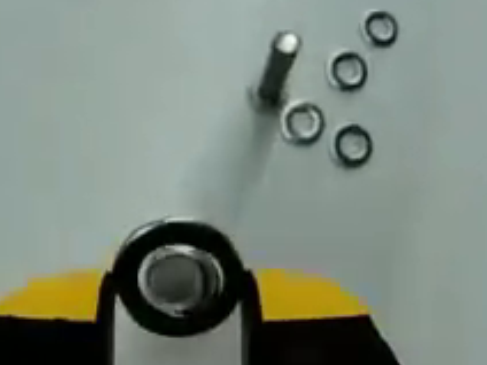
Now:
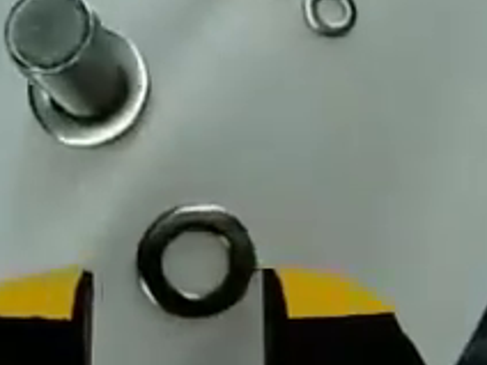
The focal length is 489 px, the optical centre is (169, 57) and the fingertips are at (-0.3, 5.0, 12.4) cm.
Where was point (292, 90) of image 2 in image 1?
[335, 218]
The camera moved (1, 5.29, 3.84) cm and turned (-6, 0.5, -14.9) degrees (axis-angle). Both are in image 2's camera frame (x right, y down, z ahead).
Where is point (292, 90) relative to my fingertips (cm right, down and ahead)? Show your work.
Match in image 1: (335, 218)
Lens distortion: too large to triangulate
Depth by eye ≈ 15.9 cm
Right of the camera = (x - centre x) · depth / focal length = (292 - 169) · 15.9 / 489 = 4.0 cm
Down from the camera = (y - centre y) · depth / focal length = (90 - 57) · 15.9 / 489 = 1.1 cm
From the fingertips = (right, down, depth) - fingertips = (4.0, 1.1, 15.9) - (-0.3, 5.0, 12.4) = (4.3, -3.9, 3.5) cm
Between the fingers? no
